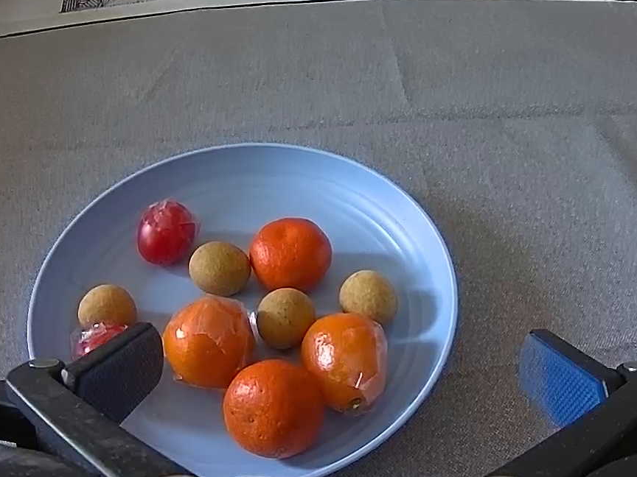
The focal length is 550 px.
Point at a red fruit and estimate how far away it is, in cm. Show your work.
Position in the image: (164, 227)
Edge pixels: (151, 262), (180, 203)
Span in pixels = sqrt((180 - 151)**2 + (262 - 203)**2) = 66 px
Physical span ~ 3.3 cm
Distance = focal length * physical span / span in pixels = 550 * 3.3 / 66 = 27.5 cm
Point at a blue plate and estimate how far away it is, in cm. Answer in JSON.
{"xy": [234, 187], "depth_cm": 30.7}
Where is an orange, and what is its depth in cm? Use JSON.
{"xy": [275, 400], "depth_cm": 18.8}
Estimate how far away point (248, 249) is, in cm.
28.4
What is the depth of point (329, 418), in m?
0.211
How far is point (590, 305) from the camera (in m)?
0.255
